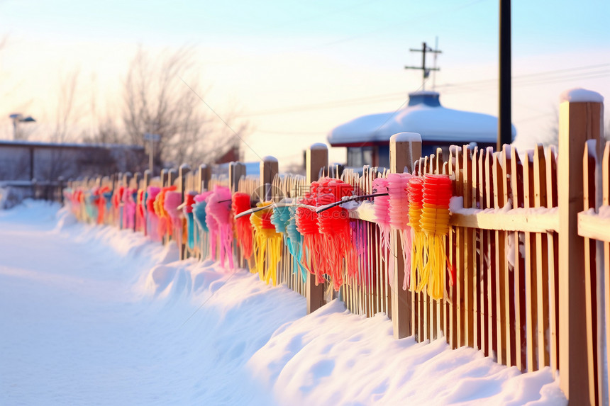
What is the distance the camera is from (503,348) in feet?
12.2

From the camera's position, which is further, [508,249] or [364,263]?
[364,263]

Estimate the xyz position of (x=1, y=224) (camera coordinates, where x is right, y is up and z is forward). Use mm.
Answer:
(-11812, -829, 26109)

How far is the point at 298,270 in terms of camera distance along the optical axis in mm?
7051

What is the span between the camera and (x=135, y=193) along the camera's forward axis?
685 inches

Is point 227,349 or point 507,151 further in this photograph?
point 227,349

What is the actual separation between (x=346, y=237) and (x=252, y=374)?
1.43 metres

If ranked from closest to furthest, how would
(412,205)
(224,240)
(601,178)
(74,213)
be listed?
(601,178) < (412,205) < (224,240) < (74,213)

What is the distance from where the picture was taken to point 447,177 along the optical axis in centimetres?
420

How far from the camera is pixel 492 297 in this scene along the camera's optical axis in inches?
151

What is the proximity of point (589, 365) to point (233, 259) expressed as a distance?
6.50 m

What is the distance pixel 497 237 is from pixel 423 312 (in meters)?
1.12

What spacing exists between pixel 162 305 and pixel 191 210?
1901 millimetres

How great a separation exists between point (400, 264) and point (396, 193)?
0.57 metres

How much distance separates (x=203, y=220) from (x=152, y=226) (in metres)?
4.73

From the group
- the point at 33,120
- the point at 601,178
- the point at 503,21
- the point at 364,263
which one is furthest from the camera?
the point at 33,120

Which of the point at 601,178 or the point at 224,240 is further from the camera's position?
the point at 224,240

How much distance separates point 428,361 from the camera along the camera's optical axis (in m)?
4.12

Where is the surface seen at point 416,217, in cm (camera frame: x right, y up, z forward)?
(73, -10, 436)

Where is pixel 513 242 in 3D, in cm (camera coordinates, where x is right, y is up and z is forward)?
(113, -21, 361)

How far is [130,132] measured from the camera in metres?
46.5

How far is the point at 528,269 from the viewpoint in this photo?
11.3 feet

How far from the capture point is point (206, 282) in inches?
353
